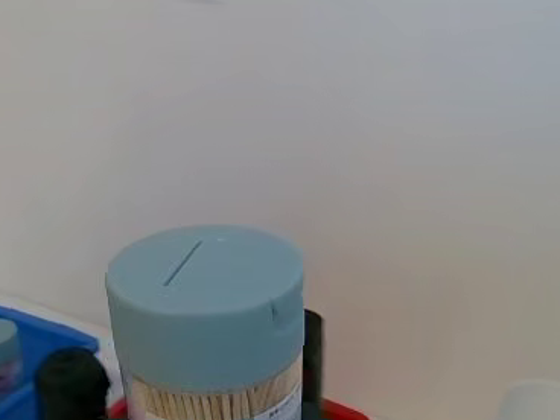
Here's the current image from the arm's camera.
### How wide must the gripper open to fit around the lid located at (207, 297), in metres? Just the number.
0.042

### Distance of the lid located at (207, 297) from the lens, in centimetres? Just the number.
12.5

